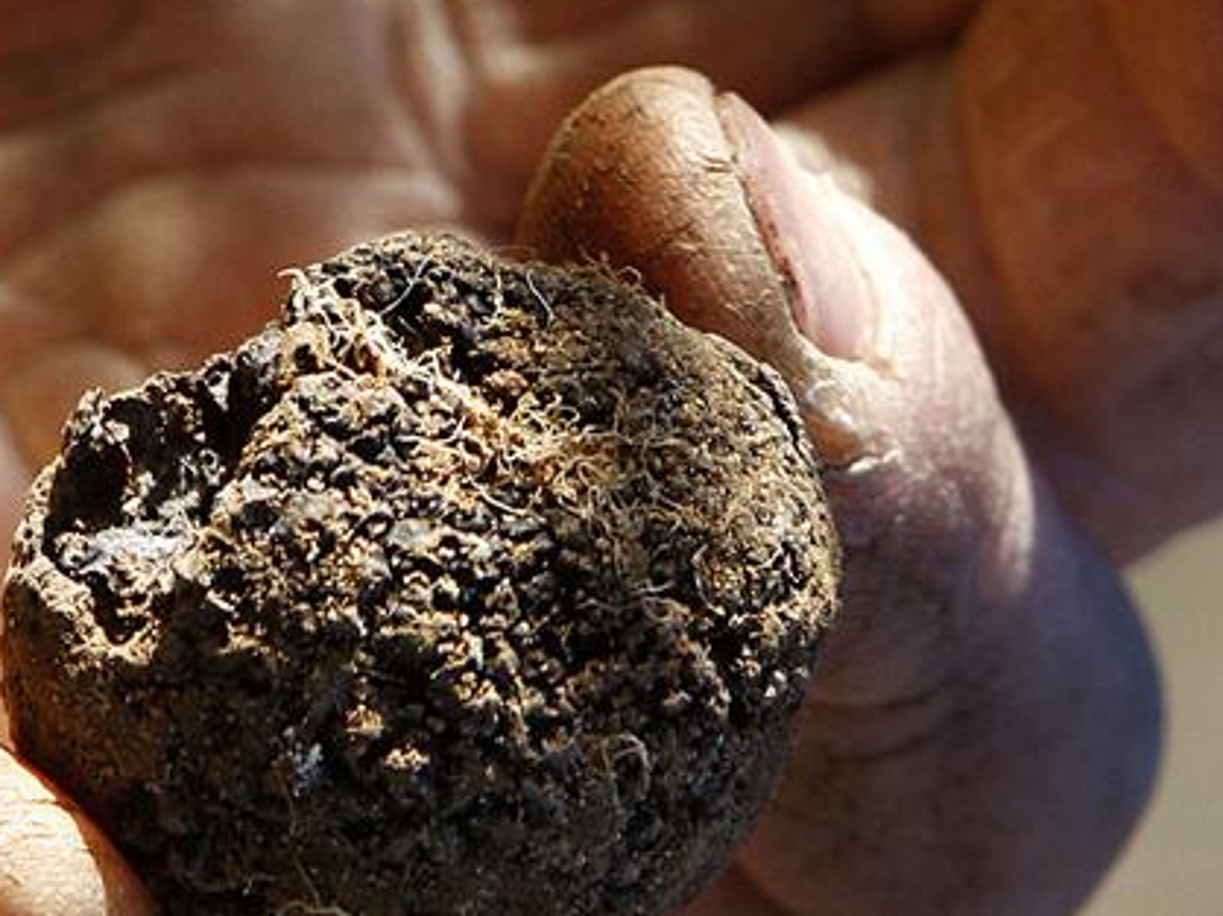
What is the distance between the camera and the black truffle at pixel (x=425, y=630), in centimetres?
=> Depth: 13.2 centimetres.
